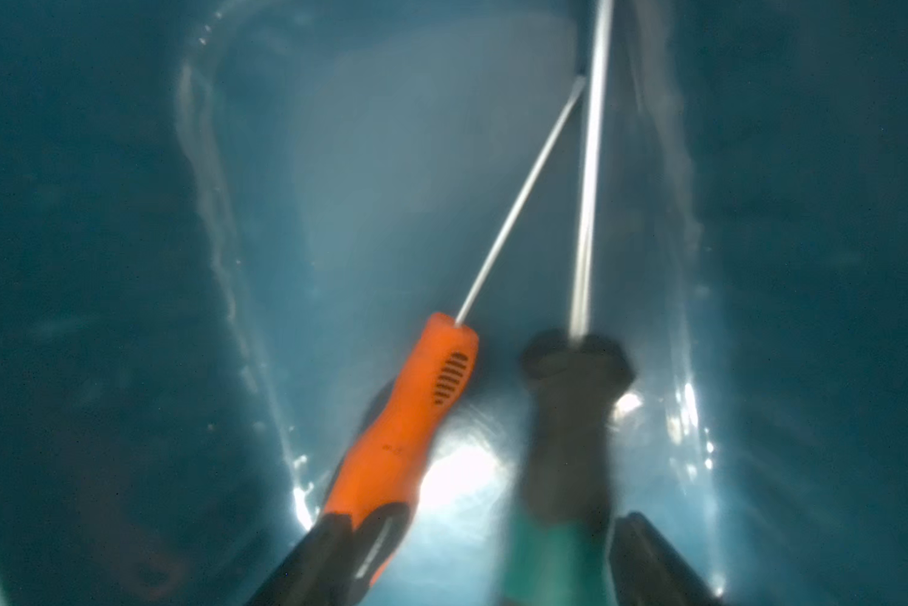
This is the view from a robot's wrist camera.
Scanning the photo from right to left, which object comes up first: the green-and-black screwdriver at (563, 510) or the orange screwdriver at (405, 428)? the green-and-black screwdriver
Which direction, left or right, in the image should the green-and-black screwdriver at (563, 510) be carried to place it onto the orange screwdriver at (405, 428)? left
